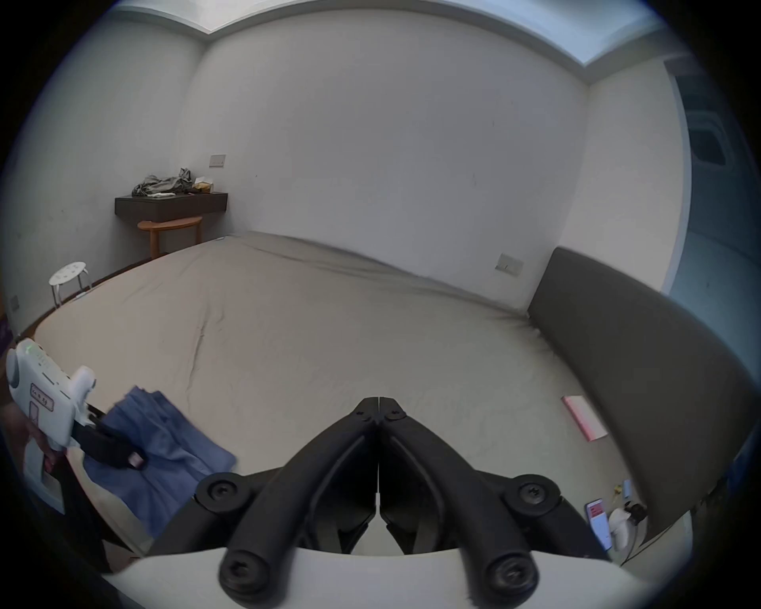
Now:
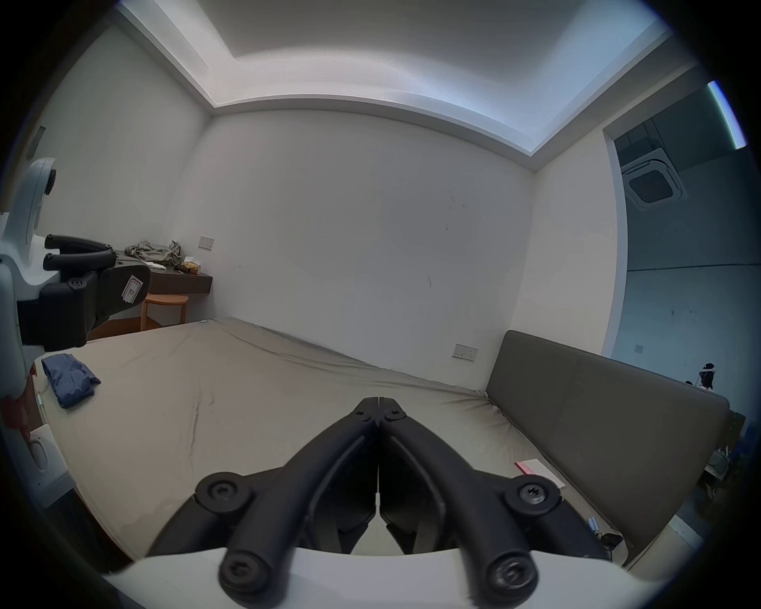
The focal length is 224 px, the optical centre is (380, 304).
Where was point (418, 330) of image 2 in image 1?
[460, 235]
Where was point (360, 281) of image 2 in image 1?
[394, 178]
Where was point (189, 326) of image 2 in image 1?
[204, 246]
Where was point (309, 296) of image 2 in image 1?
[336, 197]
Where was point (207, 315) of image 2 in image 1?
[224, 231]
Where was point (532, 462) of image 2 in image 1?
[577, 399]
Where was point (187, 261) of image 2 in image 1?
[197, 182]
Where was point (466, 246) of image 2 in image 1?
[515, 147]
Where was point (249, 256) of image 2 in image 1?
[265, 164]
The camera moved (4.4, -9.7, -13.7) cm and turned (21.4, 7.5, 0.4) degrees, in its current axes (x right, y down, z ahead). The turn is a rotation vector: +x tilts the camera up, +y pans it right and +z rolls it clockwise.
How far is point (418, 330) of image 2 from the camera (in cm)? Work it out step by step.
Same point in image 1: (460, 235)
Lens distortion: small
Corrected for the turn = (460, 235) rotated by (-21.4, -7.5, -0.4) degrees = (425, 321)
Shift in y = 321 − 330 = -9 px, too small to triangulate
Depth ≈ 148.3 cm
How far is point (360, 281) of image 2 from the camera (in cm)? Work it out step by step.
Same point in image 1: (394, 178)
Lens distortion: too large to triangulate
Depth ≈ 147.3 cm
